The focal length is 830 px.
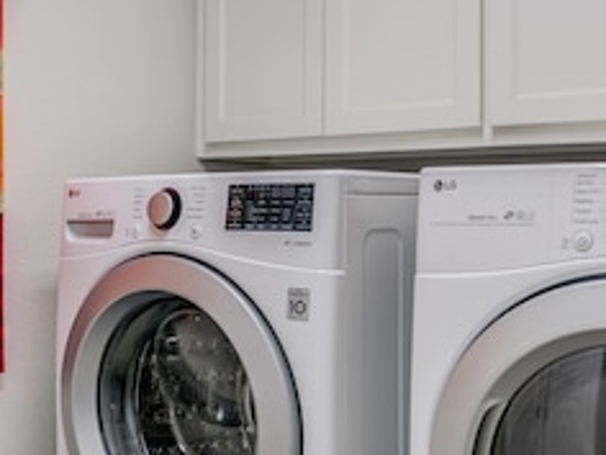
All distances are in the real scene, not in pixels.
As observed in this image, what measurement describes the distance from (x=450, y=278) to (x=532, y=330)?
0.14 m

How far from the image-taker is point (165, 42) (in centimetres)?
206

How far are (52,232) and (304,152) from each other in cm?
61

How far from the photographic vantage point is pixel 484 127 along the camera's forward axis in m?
1.69

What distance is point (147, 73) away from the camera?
2010 millimetres

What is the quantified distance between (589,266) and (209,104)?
4.10ft

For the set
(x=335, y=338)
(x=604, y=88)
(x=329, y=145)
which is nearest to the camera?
(x=335, y=338)

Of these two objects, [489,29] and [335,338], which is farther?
[489,29]

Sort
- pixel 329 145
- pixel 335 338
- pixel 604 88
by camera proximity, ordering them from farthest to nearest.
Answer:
pixel 329 145, pixel 604 88, pixel 335 338

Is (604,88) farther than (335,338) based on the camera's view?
Yes

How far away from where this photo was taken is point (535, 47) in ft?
5.30

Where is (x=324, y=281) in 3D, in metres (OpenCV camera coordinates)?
(0.03, 0.08, 1.26)

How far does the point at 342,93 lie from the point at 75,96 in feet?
1.97

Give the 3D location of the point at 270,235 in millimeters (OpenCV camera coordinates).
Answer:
(-53, 12, 1325)

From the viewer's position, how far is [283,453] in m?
1.29

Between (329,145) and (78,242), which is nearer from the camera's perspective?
(78,242)

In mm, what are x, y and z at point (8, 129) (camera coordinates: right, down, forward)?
(-616, -204, 1707)

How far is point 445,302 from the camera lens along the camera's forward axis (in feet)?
3.93

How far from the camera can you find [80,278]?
5.15ft

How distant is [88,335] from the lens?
61.1 inches

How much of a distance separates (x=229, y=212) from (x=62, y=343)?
470mm

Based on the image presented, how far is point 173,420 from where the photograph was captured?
5.26ft

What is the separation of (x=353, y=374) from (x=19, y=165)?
2.89 ft
